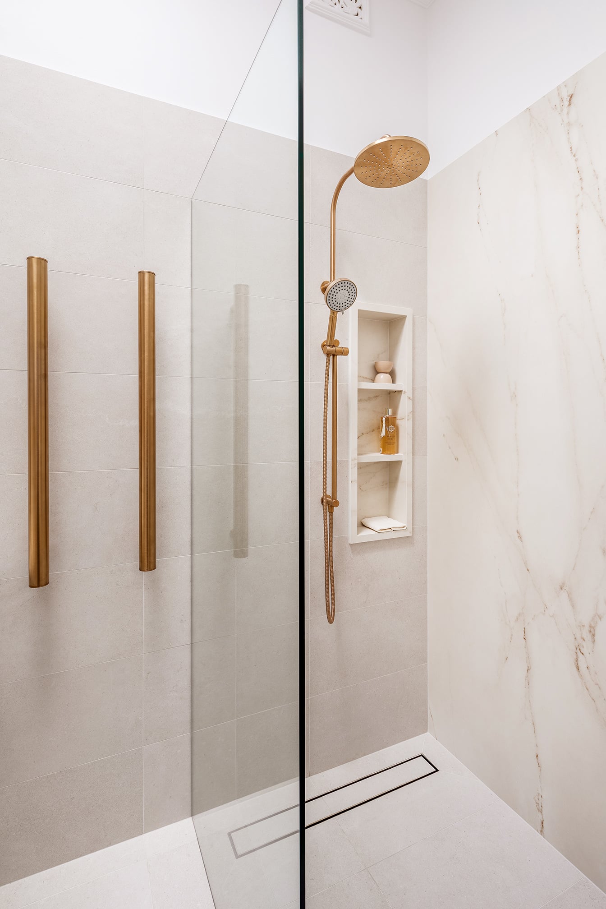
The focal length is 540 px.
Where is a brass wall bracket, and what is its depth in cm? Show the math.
Pixel: (38, 419)
Edge pixels: (35, 256), (38, 585)
Apparent size = sqrt((38 - 35)**2 + (585 - 256)**2) = 329 px
True size ~ 77.4 cm
Distance = focal length * true size / apparent size = 540 * 77.4 / 329 = 127.0 cm
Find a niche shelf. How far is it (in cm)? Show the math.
Pixel: (367, 413)
Edge pixels: (378, 539), (380, 305)
Apparent size = sqrt((380 - 378)**2 + (539 - 305)**2) = 234 px
True size ~ 79.7 cm
Distance = focal length * true size / apparent size = 540 * 79.7 / 234 = 183.9 cm
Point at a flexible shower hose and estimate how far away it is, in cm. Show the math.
Pixel: (323, 488)
Edge pixels: (329, 353), (329, 623)
Apparent size = 623 - 353 = 270 px
True size ~ 82.8 cm
Distance = focal length * true size / apparent size = 540 * 82.8 / 270 = 165.6 cm
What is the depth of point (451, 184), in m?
1.785
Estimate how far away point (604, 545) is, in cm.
135.9
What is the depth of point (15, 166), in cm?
128.4
